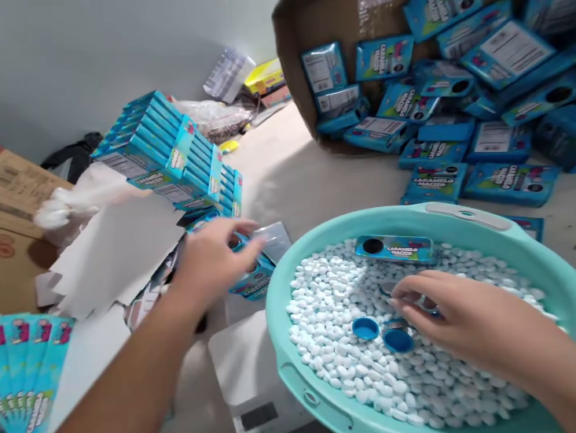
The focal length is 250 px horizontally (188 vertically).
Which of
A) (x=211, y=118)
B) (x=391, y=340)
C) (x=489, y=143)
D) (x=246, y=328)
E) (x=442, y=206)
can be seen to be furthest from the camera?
(x=211, y=118)

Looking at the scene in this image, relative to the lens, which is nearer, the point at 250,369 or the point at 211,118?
the point at 250,369

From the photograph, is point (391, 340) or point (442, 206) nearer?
point (391, 340)

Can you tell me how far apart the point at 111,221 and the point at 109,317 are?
0.250m

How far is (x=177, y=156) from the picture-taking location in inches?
17.08

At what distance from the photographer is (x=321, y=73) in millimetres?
534

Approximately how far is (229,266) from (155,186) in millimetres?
273

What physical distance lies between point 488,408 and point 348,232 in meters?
0.252

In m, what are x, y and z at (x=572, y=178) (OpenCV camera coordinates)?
(0.417, -0.071, 0.374)

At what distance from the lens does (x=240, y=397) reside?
0.314 metres

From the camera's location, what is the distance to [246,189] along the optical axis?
0.653 meters

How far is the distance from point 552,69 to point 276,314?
623 mm

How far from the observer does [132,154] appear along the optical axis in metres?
0.369

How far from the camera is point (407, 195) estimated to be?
424mm

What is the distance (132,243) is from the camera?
1.654 ft

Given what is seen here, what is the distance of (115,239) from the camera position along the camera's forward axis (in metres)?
0.514

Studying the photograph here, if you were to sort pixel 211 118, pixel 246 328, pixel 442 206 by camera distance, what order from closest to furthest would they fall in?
pixel 442 206 < pixel 246 328 < pixel 211 118

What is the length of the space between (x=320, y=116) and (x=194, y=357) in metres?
0.690

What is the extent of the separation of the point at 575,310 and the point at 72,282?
2.421 feet

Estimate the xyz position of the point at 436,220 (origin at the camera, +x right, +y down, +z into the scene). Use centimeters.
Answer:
(18.8, 0.9, 31.7)

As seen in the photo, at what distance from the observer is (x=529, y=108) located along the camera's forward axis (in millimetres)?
386

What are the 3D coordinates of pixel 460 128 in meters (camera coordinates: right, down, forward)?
(0.295, -0.197, 0.443)
